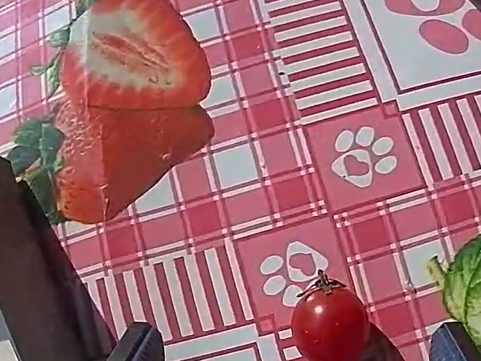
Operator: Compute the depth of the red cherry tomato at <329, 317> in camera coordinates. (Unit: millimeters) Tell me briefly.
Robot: The camera is separated from the red cherry tomato at <329, 317> by 118 mm.
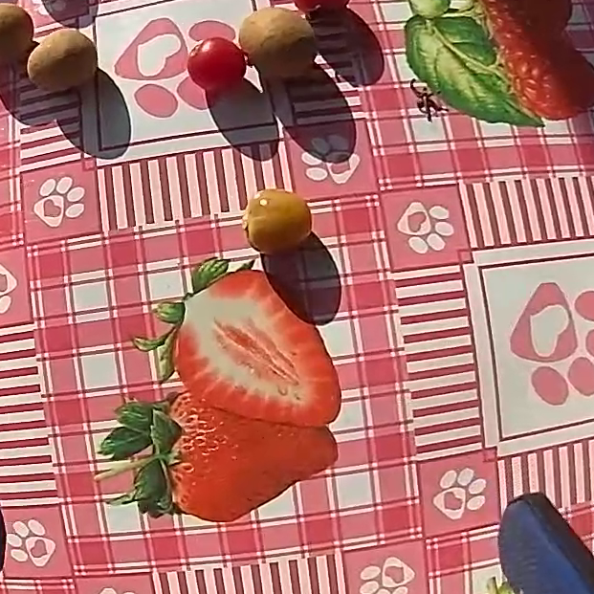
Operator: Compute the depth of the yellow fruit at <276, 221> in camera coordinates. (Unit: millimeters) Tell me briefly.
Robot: The camera is separated from the yellow fruit at <276, 221> by 182 mm.
